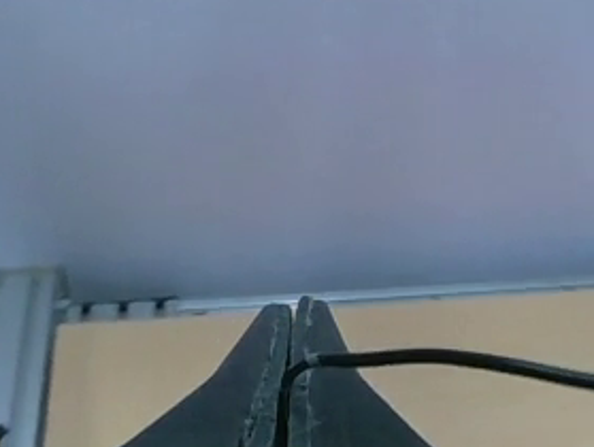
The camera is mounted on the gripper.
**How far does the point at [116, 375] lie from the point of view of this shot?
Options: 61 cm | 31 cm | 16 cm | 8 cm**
61 cm

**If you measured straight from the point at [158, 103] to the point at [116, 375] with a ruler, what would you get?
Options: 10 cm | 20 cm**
20 cm

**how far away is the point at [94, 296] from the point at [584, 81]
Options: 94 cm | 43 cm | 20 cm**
43 cm

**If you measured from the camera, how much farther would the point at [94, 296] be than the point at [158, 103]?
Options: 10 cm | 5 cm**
10 cm

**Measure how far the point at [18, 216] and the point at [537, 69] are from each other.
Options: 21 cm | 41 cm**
41 cm

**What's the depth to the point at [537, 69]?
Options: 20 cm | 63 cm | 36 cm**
63 cm

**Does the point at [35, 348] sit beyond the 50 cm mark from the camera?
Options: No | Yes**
Yes

